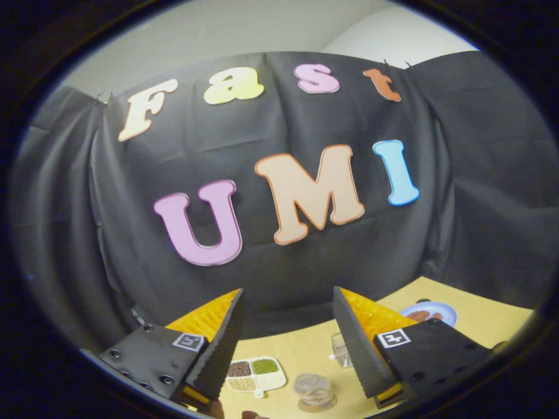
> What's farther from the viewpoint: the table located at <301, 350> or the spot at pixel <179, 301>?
The spot at pixel <179, 301> is the farther one.
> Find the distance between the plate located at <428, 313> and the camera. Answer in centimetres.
It's 35.0 centimetres away.
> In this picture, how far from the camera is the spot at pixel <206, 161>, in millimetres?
569 millimetres from the camera.
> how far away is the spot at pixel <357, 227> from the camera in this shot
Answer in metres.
The spot at pixel <357, 227> sits about 0.627 metres away.
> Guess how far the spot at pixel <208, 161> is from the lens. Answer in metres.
About 0.570 metres from the camera.
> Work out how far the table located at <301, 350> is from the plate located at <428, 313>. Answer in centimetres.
I get 39.9 centimetres.
